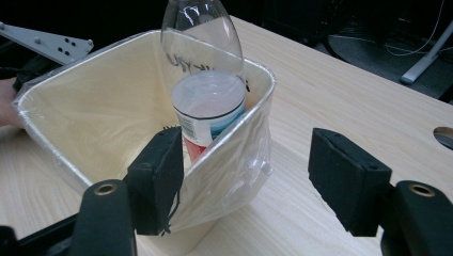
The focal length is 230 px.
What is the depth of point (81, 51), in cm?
27.6
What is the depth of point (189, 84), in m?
0.167
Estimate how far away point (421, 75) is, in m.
1.431
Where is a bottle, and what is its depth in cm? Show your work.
Location: (203, 66)
Edge pixels: (167, 82), (242, 73)
Span in pixels = sqrt((242 - 167)**2 + (82 - 73)**2) = 76 px
True span ~ 5.7 cm
Depth = focal length * true span / span in pixels = 230 * 5.7 / 76 = 17.2 cm
